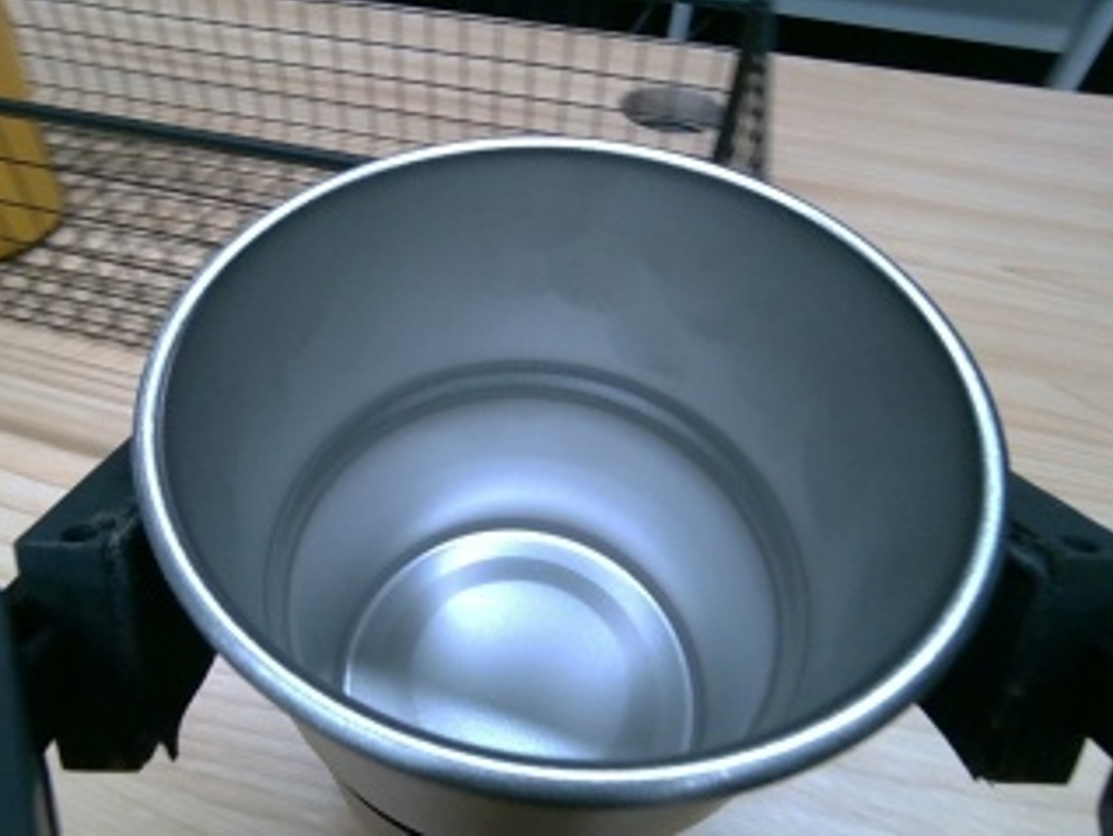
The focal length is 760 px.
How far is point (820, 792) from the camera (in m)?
0.149
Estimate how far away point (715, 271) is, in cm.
9.0
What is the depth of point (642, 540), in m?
0.113
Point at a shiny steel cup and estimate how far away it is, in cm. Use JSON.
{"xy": [568, 505], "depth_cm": 11.8}
